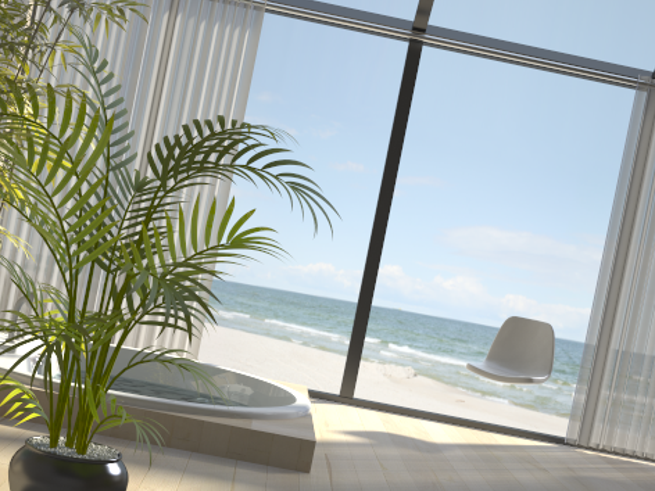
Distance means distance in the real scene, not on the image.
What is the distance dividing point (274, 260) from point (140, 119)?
411 inches

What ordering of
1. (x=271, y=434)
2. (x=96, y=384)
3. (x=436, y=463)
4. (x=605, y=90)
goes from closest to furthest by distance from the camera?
(x=96, y=384), (x=271, y=434), (x=436, y=463), (x=605, y=90)

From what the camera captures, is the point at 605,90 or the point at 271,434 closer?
the point at 271,434

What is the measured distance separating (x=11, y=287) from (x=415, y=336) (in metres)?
10.9

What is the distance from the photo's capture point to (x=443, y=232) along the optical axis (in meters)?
17.1

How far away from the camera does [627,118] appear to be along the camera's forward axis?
16.8 metres

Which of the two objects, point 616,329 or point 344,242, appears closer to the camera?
point 616,329

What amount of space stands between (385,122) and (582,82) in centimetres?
277

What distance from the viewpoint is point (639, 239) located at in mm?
6741

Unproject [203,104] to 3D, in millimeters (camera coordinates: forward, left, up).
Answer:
(6694, 671, 761)

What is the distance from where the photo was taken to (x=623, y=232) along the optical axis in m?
6.78

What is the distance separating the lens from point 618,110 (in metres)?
16.8

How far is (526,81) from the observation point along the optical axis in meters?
17.0

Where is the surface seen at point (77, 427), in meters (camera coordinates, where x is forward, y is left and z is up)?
(3.13, 0.64, -0.47)

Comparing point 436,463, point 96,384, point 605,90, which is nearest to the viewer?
point 96,384

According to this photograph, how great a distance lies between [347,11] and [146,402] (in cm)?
298

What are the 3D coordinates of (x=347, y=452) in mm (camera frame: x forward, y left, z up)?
(5244, -87, -890)

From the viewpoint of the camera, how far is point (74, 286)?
3.08 meters

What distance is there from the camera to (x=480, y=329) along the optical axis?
17030mm

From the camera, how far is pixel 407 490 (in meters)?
4.66

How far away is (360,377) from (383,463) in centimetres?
1203

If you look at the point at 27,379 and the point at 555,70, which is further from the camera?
the point at 555,70

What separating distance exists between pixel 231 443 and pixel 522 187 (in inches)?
506
